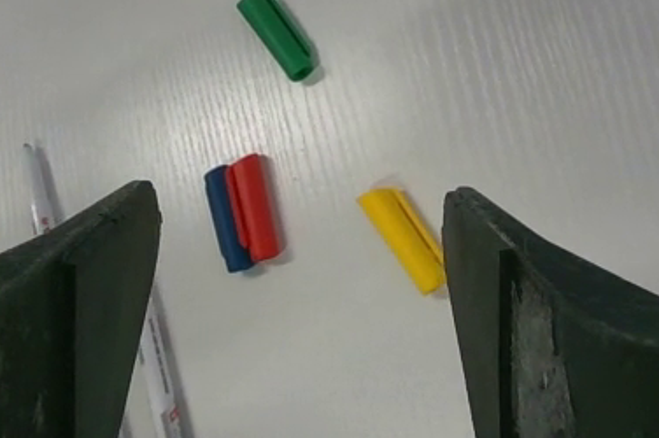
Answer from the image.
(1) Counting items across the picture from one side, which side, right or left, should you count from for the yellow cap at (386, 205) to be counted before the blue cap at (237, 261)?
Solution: Right.
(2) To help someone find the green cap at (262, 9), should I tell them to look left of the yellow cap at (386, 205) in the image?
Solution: Yes.
